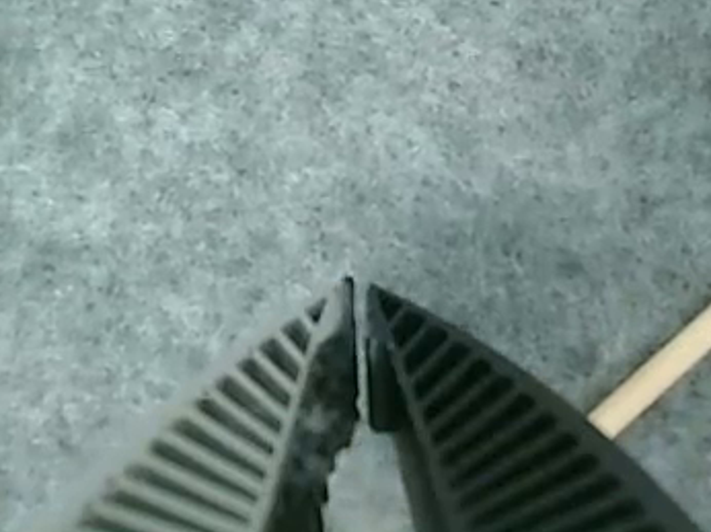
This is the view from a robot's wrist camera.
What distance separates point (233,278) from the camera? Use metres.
0.159 m.
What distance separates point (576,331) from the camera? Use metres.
0.161 m.
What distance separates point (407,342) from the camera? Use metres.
0.119 m.
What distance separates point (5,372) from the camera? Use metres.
0.158 m.
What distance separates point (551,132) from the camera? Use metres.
0.161 m.
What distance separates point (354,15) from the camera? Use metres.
0.160 m.
